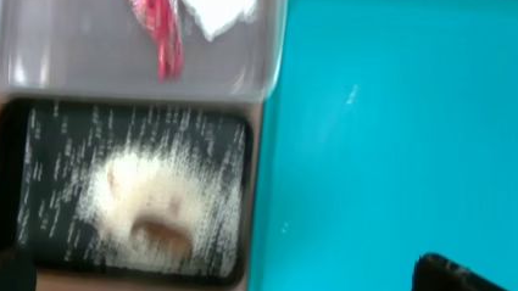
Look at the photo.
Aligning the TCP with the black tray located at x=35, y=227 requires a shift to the left.
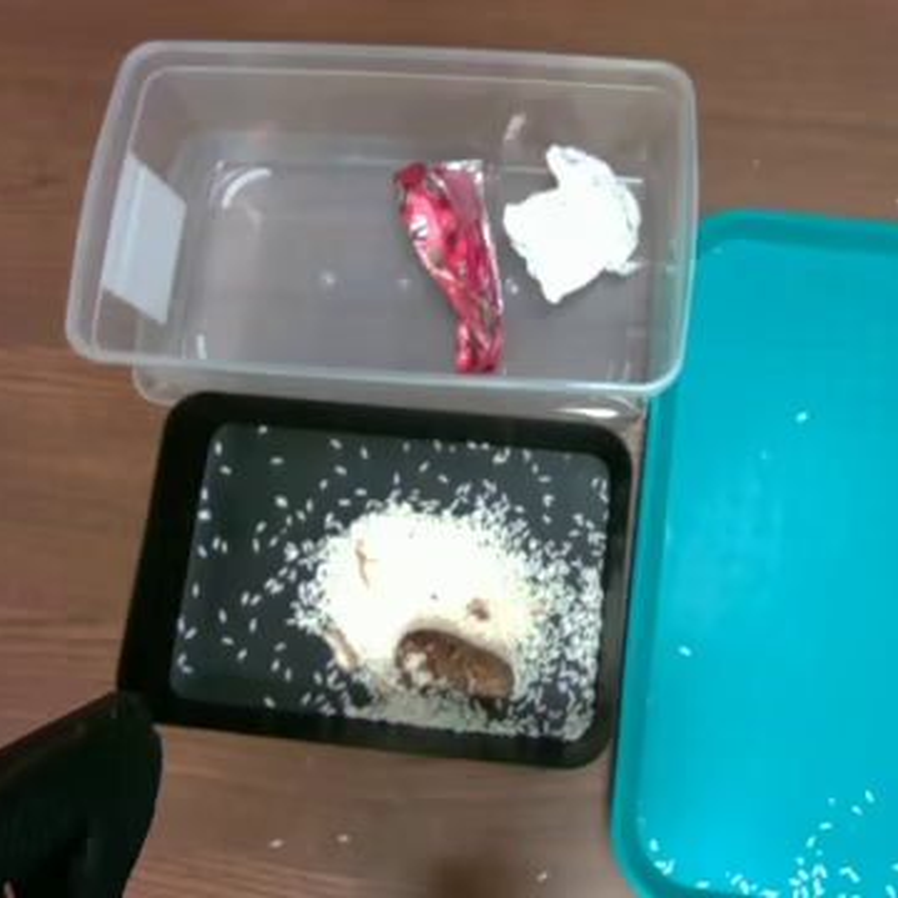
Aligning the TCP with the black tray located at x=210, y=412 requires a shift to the left.
